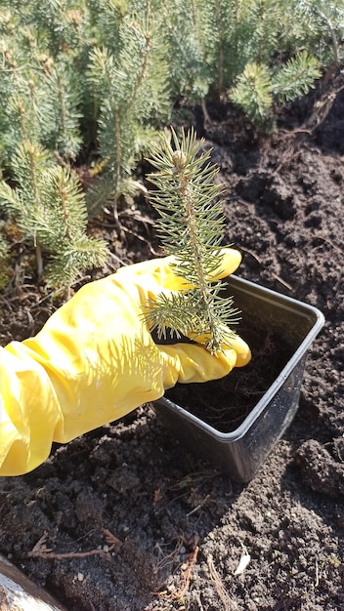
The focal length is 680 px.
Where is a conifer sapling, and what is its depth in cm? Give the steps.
Location: (190, 245)
Edge pixels: (182, 134), (209, 350)
Span in the image = √((209 − 182)² + (350 − 134)²) = 218 px
Actual span ≈ 13.7 cm
Depth = focal length × actual span ÷ span in the image = 680 × 13.7 ÷ 218 = 42.7 cm
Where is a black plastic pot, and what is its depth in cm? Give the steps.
Location: (274, 400)
Edge pixels: (219, 468), (293, 299)
Span in the image = √((293 − 219)² + (468 − 299)²) = 184 px
Actual span ≈ 14.0 cm
Depth = focal length × actual span ÷ span in the image = 680 × 14.0 ÷ 184 = 51.7 cm
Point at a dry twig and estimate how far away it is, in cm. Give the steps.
Location: (52, 555)
Edge pixels: (27, 552), (120, 544)
Span in the image = √((120 − 27)² + (552 − 544)²) = 93 px
Actual span ≈ 6.8 cm
Depth = focal length × actual span ÷ span in the image = 680 × 6.8 ÷ 93 = 49.7 cm
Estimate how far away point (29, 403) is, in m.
0.436
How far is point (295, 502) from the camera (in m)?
0.519
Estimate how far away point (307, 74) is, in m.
0.628
